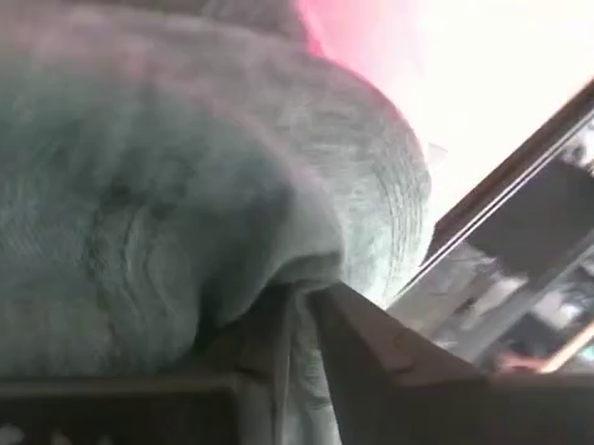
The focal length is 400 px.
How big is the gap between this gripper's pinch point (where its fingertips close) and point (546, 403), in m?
0.07

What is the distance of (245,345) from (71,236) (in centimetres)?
4.5

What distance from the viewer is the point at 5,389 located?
1.30 inches

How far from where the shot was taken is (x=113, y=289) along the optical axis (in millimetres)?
82

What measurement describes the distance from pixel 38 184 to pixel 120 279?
26 millimetres

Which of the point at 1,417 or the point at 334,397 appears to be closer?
the point at 1,417

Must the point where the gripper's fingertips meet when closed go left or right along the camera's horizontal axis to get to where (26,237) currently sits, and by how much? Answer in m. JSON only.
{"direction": "left", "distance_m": 0.058}

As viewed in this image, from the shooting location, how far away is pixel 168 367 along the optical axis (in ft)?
0.27

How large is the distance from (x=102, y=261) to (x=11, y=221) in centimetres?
1.9

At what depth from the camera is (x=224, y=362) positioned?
2.39 inches

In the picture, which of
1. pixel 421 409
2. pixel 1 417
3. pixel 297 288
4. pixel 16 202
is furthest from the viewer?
pixel 297 288

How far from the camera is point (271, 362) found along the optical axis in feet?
0.21

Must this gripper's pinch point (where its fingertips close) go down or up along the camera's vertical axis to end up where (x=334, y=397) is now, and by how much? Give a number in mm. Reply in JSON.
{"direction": "down", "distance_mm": 21}

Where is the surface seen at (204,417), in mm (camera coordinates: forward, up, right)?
(35, -17, -8)

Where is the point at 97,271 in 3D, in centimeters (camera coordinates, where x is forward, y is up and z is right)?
(8.2, -1.0, -4.2)

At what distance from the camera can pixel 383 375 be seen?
6.5 centimetres

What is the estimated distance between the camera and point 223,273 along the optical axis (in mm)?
92

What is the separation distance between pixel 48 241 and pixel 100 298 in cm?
1.6

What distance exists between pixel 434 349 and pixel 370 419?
0.02 metres

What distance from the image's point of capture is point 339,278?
0.367ft

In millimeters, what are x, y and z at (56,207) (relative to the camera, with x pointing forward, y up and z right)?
(80, 3, -50)

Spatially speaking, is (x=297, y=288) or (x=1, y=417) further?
(x=297, y=288)

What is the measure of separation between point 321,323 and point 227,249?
30mm

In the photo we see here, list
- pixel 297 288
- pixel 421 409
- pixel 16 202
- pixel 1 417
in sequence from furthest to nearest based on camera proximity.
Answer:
1. pixel 297 288
2. pixel 16 202
3. pixel 421 409
4. pixel 1 417

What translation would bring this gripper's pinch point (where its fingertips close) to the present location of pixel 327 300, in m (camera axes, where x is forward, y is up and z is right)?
(-0.016, 0.001, 0.004)

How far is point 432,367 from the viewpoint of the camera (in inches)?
2.48

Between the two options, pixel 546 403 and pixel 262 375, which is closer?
pixel 546 403
